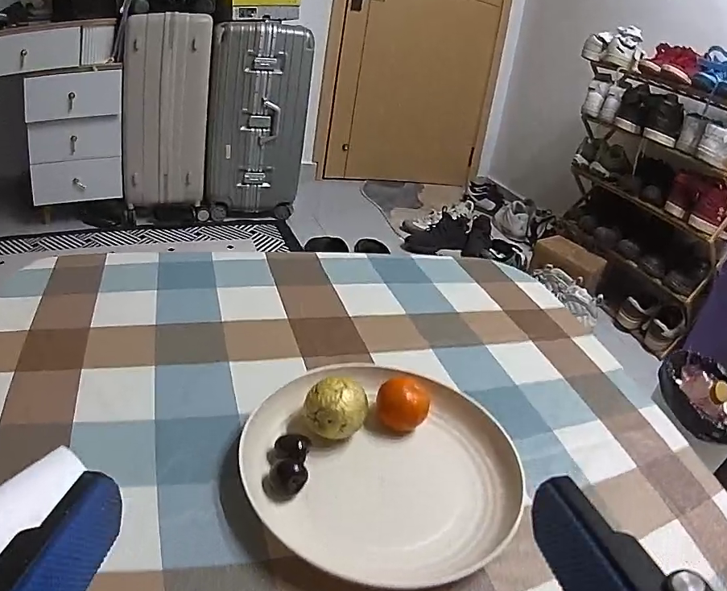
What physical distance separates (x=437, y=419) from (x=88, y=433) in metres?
0.33

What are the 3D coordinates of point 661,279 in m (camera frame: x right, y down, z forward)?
(1.239, -0.089, 1.801)

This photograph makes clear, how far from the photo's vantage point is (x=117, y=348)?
1.606 ft

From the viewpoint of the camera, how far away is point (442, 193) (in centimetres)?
339.7

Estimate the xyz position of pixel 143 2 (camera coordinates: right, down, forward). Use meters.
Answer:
(-0.875, -1.245, 1.664)

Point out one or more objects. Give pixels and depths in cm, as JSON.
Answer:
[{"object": "white paper roll", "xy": [10, 512], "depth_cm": 24.8}, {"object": "cream plate", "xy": [404, 518], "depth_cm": 36.7}, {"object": "yellow-green round fruit", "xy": [334, 407], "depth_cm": 40.7}]

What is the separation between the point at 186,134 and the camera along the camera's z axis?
1.93 m

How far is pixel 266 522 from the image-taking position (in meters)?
0.32

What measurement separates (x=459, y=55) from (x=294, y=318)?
3.14m

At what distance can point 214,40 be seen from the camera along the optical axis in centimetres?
180.5

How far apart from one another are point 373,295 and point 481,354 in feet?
0.56

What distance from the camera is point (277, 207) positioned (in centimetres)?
226.2

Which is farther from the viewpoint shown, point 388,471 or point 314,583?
point 388,471

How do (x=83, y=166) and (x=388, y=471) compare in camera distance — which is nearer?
(x=388, y=471)

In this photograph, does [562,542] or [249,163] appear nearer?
[562,542]

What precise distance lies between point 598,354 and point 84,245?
1.93m

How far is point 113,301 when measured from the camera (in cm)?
55.9

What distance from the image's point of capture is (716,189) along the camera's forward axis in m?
1.57
